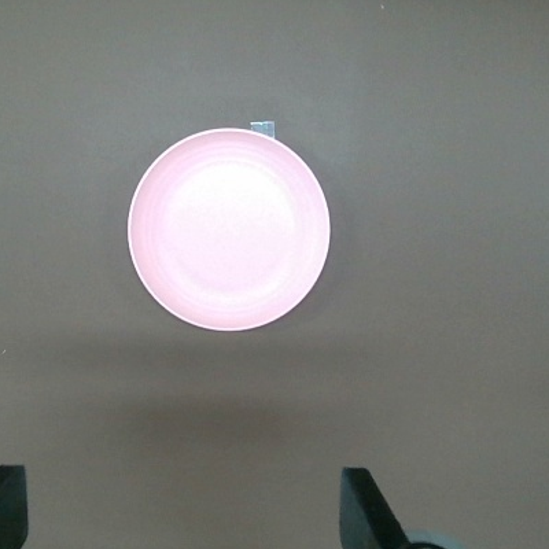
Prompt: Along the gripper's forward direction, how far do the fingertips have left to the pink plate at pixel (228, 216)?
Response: 382 millimeters

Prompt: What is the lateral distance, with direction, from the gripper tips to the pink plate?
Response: Right by 20 millimeters

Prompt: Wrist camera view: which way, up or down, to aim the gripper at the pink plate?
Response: Up

